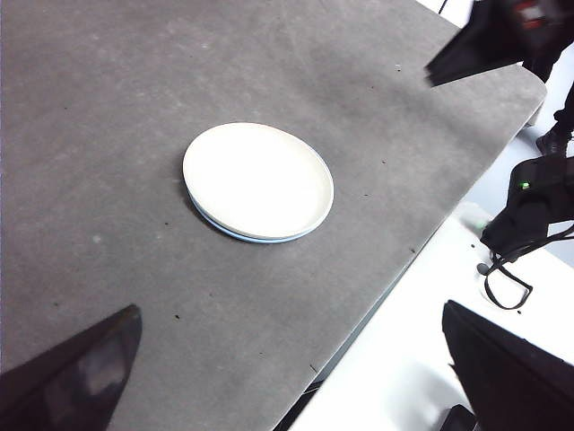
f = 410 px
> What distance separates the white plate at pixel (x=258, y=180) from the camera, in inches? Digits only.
22.3
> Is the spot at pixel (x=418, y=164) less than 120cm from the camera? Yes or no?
Yes
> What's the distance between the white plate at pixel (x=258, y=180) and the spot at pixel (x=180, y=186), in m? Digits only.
0.105
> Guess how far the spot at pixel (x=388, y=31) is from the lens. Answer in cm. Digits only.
88.4
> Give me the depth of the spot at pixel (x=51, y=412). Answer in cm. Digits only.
8.4
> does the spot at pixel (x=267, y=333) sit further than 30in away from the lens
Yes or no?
No
